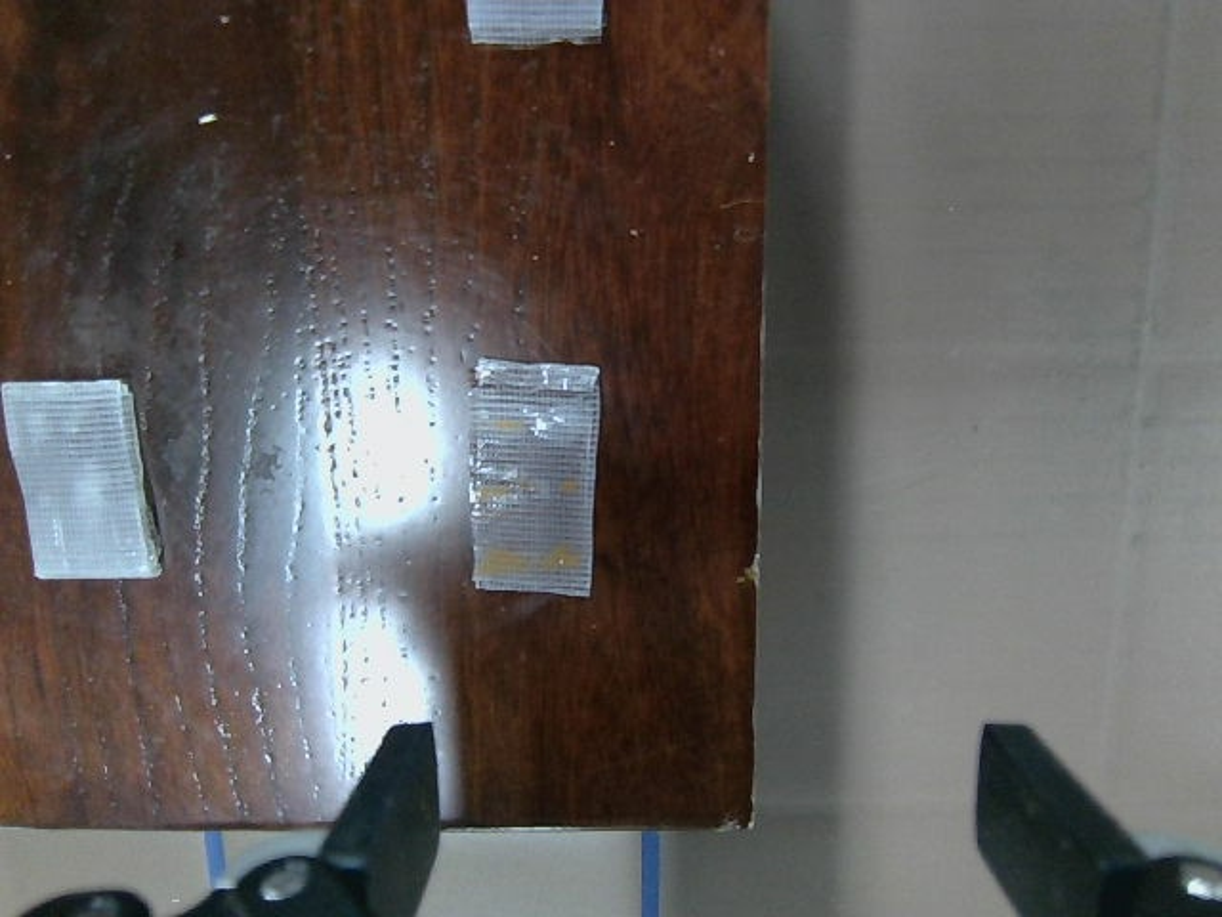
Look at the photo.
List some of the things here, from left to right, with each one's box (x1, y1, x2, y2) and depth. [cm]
- clear mesh tape piece: [0, 380, 160, 579]; 22.4 cm
- brown wooden board: [0, 0, 766, 827]; 21.6 cm
- blue tape strip: [204, 831, 227, 888]; 46.8 cm
- clear mesh tape piece: [470, 359, 600, 596]; 22.3 cm
- blue tape strip: [642, 831, 661, 917]; 46.6 cm

